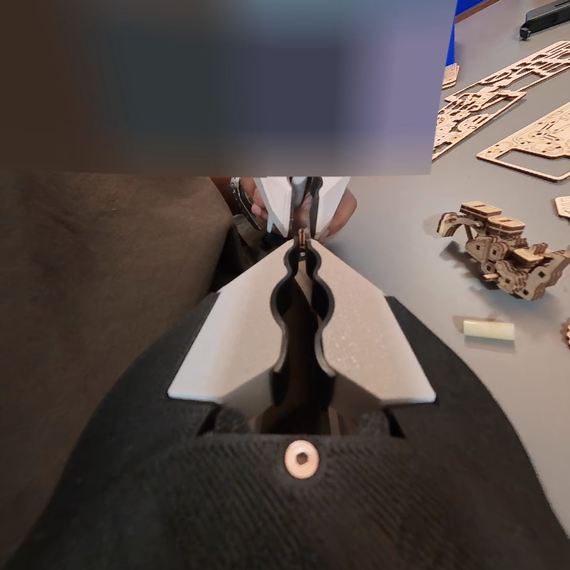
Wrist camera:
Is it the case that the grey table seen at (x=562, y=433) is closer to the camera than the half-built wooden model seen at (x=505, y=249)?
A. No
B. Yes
B
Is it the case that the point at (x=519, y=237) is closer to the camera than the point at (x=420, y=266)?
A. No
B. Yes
B
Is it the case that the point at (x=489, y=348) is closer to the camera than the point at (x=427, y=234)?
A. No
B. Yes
B
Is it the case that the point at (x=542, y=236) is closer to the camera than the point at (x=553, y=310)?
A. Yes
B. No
B
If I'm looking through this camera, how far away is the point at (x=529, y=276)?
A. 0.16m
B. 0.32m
A
